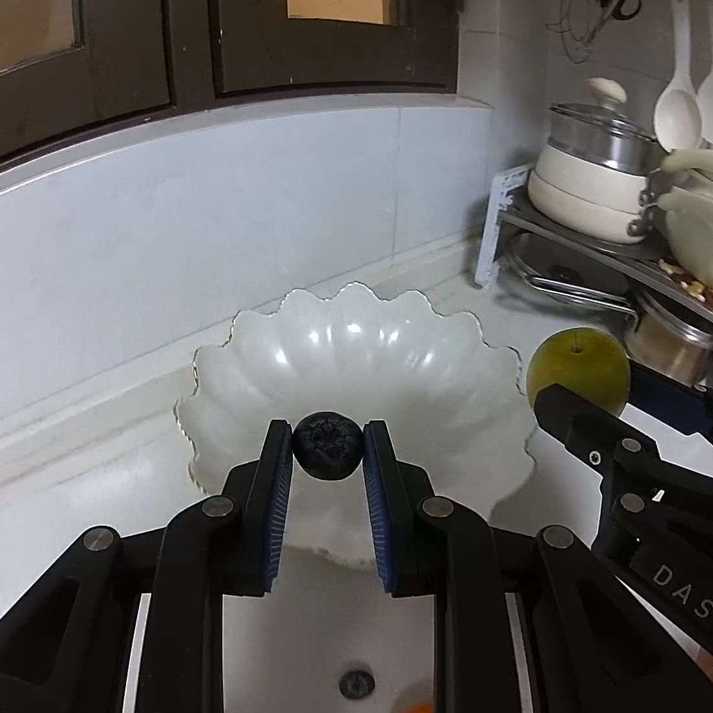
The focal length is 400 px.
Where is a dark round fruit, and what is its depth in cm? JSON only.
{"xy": [325, 441], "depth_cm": 12.0}
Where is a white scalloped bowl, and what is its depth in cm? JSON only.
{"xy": [362, 356], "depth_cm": 40.8}
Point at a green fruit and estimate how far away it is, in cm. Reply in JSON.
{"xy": [585, 362], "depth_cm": 13.6}
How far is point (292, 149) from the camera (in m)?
0.334
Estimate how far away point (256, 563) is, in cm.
6.5
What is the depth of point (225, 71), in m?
0.314
